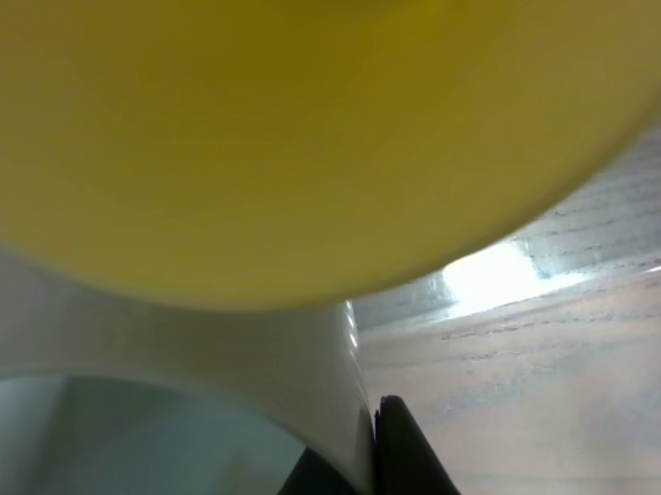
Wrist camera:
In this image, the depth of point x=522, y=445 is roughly 17.7 cm.
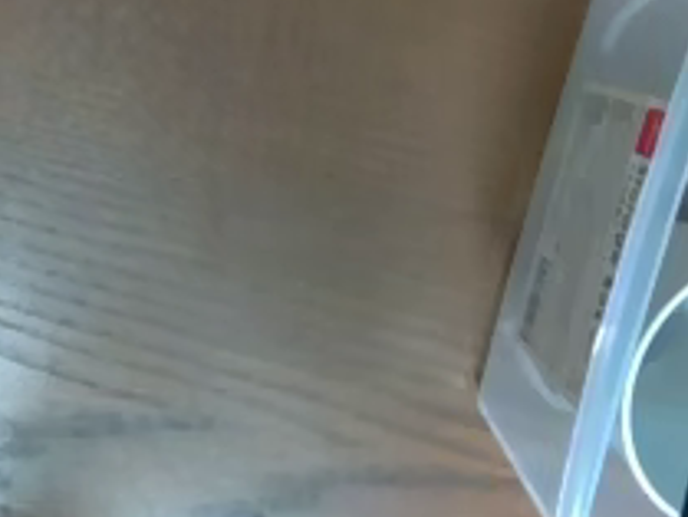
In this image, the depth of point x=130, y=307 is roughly 33.4 cm.
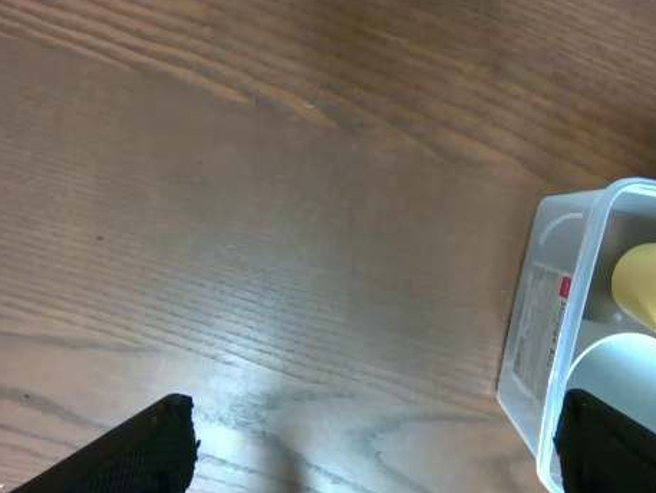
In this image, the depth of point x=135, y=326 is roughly 33.4 cm.
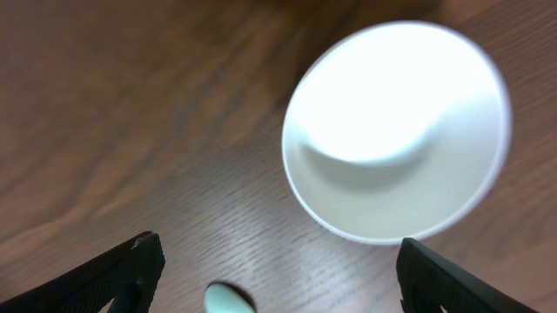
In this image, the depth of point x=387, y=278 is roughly 22.4 cm.
